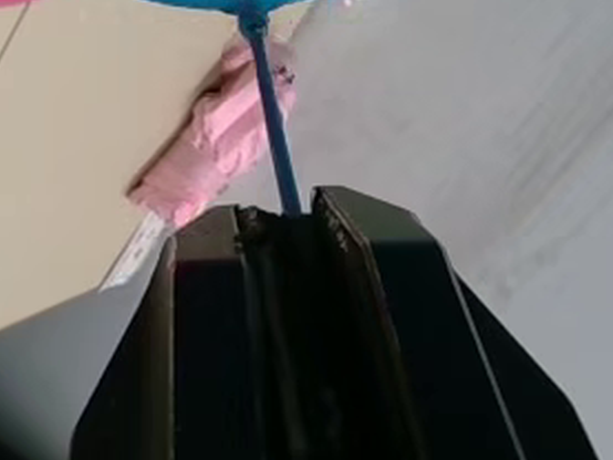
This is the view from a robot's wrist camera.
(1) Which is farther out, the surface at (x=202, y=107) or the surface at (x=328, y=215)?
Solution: the surface at (x=202, y=107)
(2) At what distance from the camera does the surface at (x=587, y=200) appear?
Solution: 0.754 m
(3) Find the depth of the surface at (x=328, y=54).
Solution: 0.785 m
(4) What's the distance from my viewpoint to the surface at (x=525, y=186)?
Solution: 0.766 m
